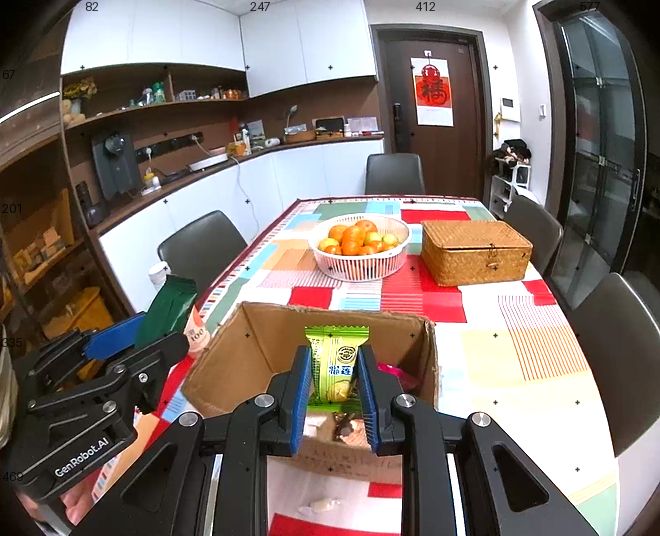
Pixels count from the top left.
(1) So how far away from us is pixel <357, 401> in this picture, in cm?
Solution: approx. 10.9 centimeters
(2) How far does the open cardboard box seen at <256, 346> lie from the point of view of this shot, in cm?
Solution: approx. 34.2 centimeters
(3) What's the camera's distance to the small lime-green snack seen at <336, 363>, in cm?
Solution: approx. 11.4 centimeters
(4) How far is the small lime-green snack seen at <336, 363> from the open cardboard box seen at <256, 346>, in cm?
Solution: approx. 25.9 centimeters
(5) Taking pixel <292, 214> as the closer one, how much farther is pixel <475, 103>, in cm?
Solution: approx. 55.8 centimeters
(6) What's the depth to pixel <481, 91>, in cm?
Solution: approx. 143.8 centimeters
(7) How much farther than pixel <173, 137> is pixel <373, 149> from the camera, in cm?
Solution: approx. 42.3 centimeters
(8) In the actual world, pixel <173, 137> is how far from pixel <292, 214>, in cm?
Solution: approx. 119.7 centimeters
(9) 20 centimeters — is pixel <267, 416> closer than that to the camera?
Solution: yes
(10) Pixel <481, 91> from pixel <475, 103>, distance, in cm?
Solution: approx. 15.6 centimeters
